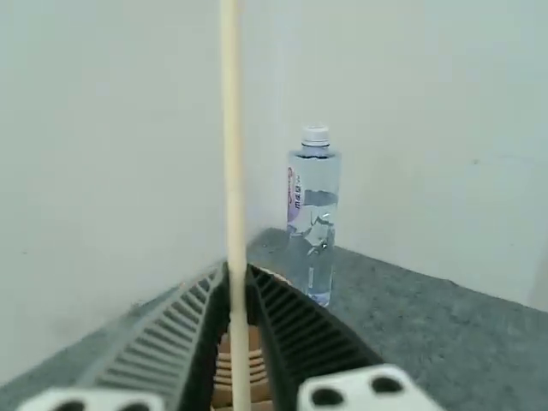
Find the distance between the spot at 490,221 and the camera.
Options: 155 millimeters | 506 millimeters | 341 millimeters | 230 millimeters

506 millimeters

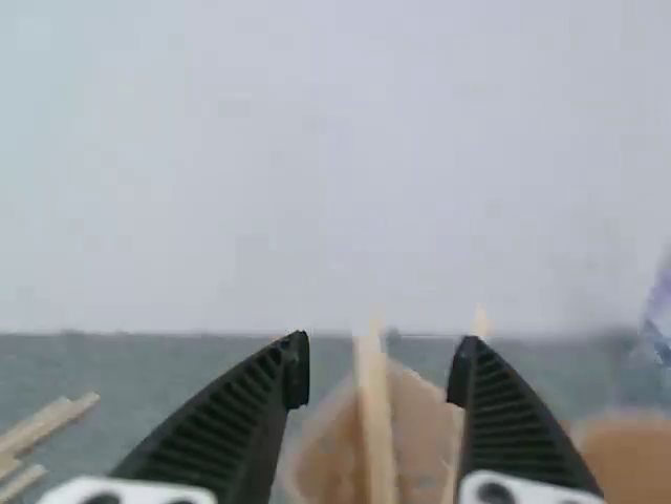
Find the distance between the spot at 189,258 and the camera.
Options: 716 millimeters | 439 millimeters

439 millimeters

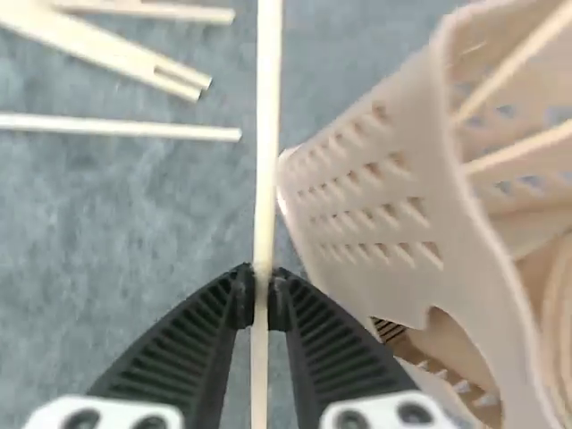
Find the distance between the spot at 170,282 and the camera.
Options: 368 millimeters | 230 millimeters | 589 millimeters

230 millimeters

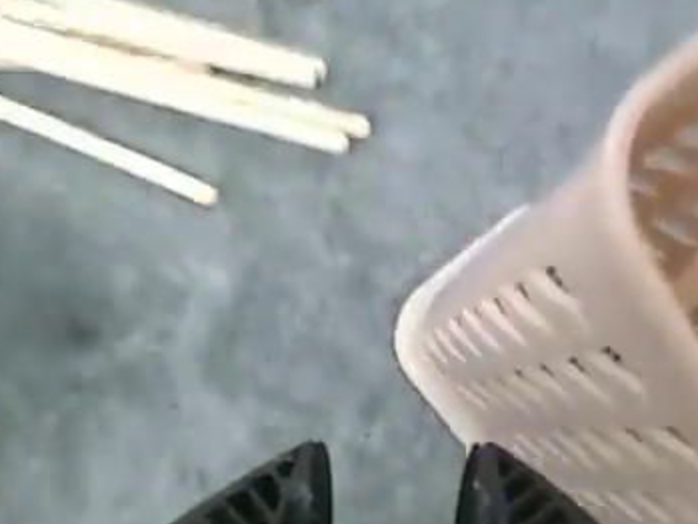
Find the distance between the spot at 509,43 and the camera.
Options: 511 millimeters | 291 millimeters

291 millimeters

